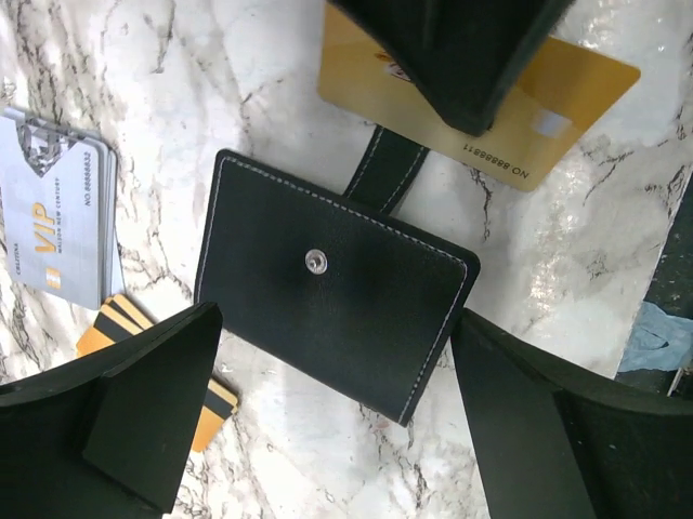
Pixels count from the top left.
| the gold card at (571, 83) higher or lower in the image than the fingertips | higher |
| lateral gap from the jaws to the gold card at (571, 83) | right by 7 centimeters |
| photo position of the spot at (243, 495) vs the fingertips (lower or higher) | lower |
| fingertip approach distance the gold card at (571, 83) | 3 centimeters |
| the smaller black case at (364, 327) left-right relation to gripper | right |
